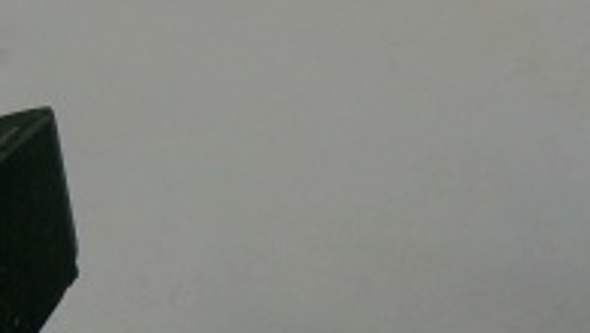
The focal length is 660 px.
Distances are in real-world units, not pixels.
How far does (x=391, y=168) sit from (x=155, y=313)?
8.2cm

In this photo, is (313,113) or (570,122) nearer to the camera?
(570,122)

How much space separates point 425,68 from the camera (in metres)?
0.244

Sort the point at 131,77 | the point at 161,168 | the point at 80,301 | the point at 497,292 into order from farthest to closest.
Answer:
the point at 131,77 > the point at 161,168 > the point at 80,301 > the point at 497,292

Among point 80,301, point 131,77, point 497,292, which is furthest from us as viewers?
point 131,77

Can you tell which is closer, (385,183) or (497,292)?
(497,292)

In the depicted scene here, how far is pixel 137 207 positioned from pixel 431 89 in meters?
0.108

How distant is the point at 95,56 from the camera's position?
0.959 ft

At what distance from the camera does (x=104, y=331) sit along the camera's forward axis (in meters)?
0.178

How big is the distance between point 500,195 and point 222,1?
7.02 inches

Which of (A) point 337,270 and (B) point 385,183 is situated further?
(B) point 385,183

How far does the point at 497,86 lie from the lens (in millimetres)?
227

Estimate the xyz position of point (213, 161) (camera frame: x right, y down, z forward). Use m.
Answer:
(-0.027, -0.002, 0.223)

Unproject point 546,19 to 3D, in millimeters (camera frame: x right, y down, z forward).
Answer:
(101, -59, 255)

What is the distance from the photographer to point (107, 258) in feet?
0.648

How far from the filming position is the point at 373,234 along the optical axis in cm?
18.6

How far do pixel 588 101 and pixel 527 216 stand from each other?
0.059 meters

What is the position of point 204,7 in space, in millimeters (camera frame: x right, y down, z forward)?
(-42, -75, 312)

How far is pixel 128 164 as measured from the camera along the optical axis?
229mm

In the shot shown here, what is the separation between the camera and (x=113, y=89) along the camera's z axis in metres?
0.268

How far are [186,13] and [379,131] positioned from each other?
133mm

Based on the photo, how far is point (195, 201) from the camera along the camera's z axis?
210mm

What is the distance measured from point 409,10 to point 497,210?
0.123m
